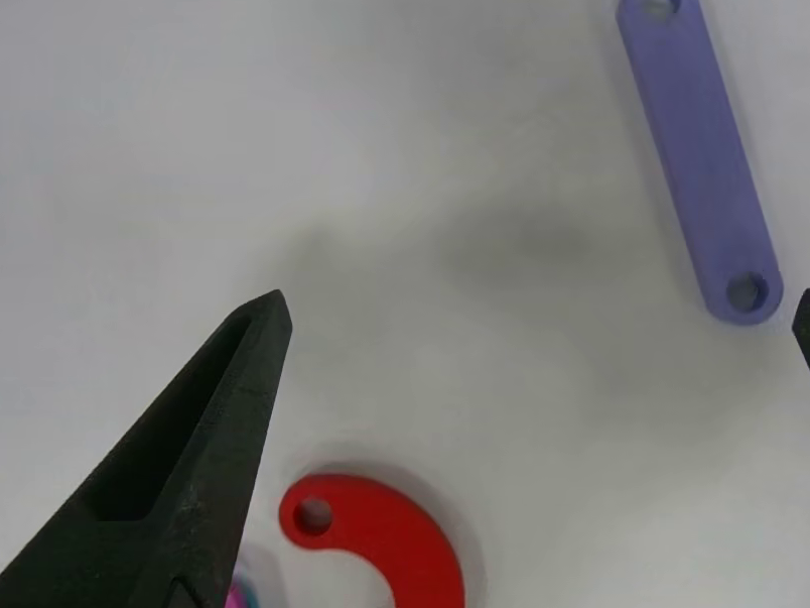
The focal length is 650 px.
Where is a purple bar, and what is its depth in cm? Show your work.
Position in the image: (659, 12)
Edges: (661, 162), (740, 137)
Size in the image = sqrt((740 - 661)^2 + (162 - 137)^2) = 83 px
Physical size ≈ 1.9 cm
Depth = focal length * physical size / size in the image = 650 * 1.9 / 83 = 14.9 cm
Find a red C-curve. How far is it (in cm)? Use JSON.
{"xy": [377, 526], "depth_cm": 16.6}
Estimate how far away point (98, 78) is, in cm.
16.4
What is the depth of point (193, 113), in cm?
16.4
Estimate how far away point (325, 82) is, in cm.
16.2
